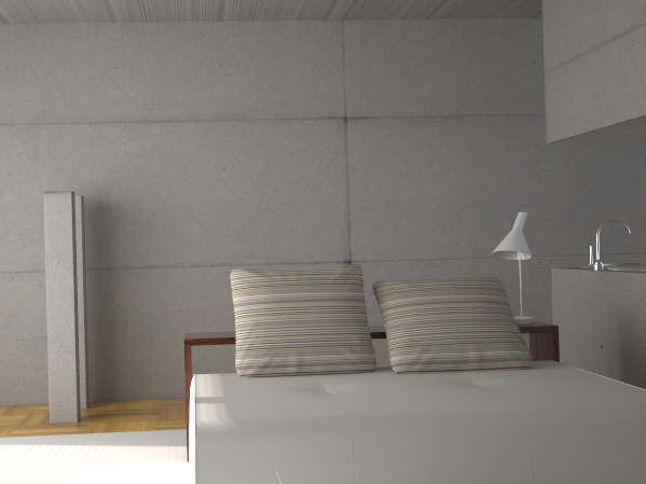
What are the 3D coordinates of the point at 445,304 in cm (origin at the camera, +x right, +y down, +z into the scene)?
(70, 36, 551)

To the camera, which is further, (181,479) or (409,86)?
(409,86)

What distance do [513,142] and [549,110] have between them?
0.98 meters

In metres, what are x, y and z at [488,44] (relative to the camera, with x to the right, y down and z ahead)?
(1.41, -1.70, 8.27)

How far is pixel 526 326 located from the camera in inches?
230

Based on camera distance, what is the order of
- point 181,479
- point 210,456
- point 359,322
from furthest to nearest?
point 359,322 → point 181,479 → point 210,456

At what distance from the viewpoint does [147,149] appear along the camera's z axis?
310 inches

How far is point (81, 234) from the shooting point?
7446 millimetres

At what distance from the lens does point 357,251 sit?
8103 mm

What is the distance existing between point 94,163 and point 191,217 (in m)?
0.92

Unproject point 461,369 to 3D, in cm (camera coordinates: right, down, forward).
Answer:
(76, 70, 533)

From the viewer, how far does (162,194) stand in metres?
7.88

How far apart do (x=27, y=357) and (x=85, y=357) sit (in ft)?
1.99

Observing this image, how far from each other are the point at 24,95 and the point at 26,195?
830mm

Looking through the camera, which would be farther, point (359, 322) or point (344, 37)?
point (344, 37)

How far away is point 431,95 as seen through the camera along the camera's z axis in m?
8.20

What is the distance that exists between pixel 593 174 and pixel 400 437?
4.97 metres

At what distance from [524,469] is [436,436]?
413mm

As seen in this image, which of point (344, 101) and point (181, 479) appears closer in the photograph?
point (181, 479)

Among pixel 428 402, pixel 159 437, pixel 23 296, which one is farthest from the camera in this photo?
pixel 23 296

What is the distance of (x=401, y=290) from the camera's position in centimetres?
563

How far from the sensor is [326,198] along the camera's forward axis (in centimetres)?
807

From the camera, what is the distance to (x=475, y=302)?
5.55m
